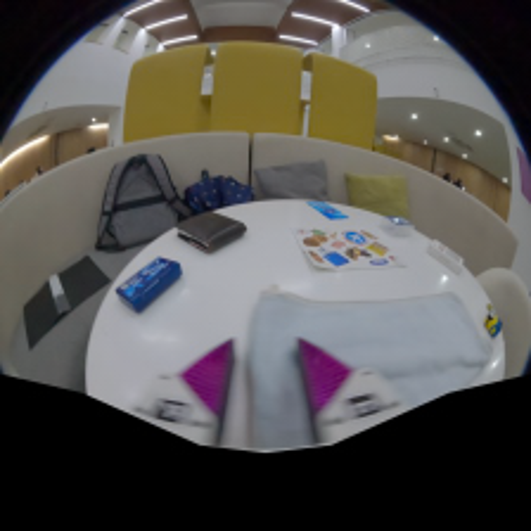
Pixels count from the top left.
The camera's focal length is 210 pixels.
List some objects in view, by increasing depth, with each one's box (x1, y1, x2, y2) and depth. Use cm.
1. light blue towel: [249, 292, 491, 448]; 17.6 cm
2. blue box: [116, 258, 183, 313]; 25.2 cm
3. dark brown wallet: [178, 213, 247, 254]; 36.1 cm
4. sticker sheet: [294, 230, 403, 270]; 38.2 cm
5. blue box: [308, 201, 348, 220]; 58.4 cm
6. gray backpack: [95, 154, 192, 251]; 80.1 cm
7. yellow green pillow: [346, 173, 410, 218]; 100.1 cm
8. gray pillow: [254, 161, 327, 201]; 102.4 cm

